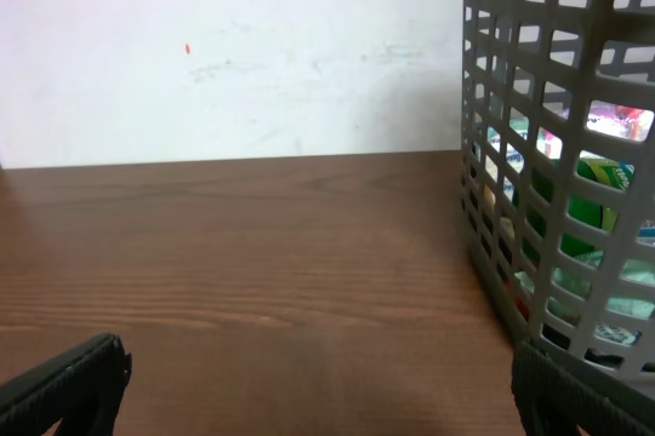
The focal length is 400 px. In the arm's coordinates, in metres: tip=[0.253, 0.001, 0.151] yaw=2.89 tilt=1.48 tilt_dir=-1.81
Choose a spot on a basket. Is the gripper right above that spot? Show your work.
Basket: pixel (585, 67)
Spot straight below the gripper: below the picture
Error right in the picture ≈ 0.110 m
Error up in the picture ≈ 0.103 m
Picture right, in the arm's axes = (cos(yaw), sin(yaw)) = (cos(2.89), sin(2.89)) = (-0.969, 0.249)
Picture up, in the arm's axes = (-sin(yaw), cos(yaw)) = (-0.249, -0.969)
Move = error right × picture right + error up × picture up = 0.110 × (-0.969, 0.249) + 0.103 × (-0.249, -0.969) = (-0.132, -0.072) m
New position = tip + move = (0.253, 0.001) + (-0.132, -0.072) = (0.121, -0.071) m
Length of the move = √((-0.132)² + (-0.072)²) = 0.150 m
Lined up (within 0.02 m)? 0.150 ≥ 0.02, so no
